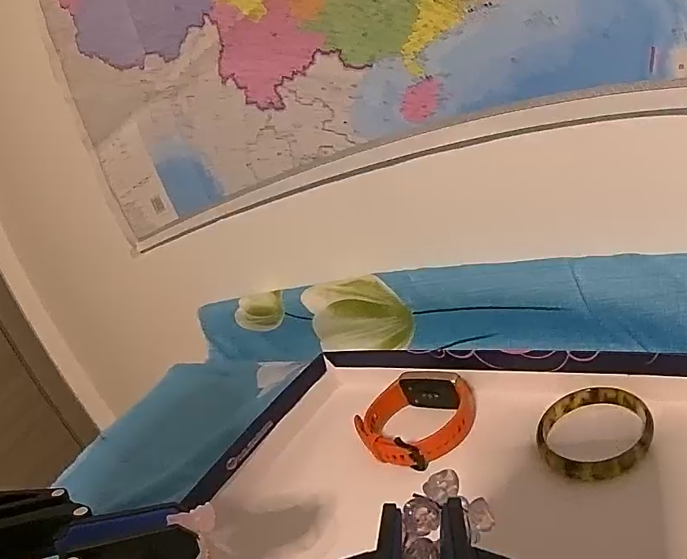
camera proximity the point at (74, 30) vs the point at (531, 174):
point at (531, 174)
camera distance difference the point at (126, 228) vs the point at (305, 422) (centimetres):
33.7
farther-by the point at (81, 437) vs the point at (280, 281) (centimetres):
72.1
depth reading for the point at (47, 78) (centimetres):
63.8
